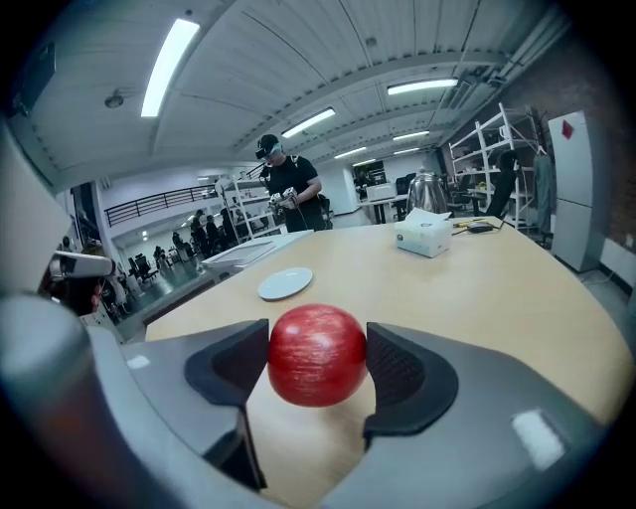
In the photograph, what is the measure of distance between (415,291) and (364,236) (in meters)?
0.412

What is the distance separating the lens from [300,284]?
1.187ft

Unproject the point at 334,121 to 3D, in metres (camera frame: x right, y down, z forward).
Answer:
(0.379, -3.128, 3.036)

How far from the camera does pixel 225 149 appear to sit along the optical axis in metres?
2.811

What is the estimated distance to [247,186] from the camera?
10.744 ft

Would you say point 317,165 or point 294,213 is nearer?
point 294,213

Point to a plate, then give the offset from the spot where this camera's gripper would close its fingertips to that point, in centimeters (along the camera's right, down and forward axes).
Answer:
(285, 284), offset (-8.2, 4.3, 28.1)

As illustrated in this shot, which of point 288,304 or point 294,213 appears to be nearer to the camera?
point 288,304

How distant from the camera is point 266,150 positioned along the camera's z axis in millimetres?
994

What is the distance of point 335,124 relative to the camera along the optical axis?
319.8 cm

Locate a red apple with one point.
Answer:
(318, 356)

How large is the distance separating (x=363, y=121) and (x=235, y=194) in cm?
371.6

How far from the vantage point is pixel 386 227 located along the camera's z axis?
66.6 cm

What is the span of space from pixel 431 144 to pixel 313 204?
226.07 inches

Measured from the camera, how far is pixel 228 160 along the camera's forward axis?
3.144 metres

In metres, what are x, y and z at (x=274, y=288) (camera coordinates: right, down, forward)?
(-0.116, 0.105, 0.378)

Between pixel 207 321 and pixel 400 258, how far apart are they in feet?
1.713

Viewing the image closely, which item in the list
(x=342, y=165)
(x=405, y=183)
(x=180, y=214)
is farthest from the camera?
(x=180, y=214)

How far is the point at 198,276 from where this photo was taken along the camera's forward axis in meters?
2.409
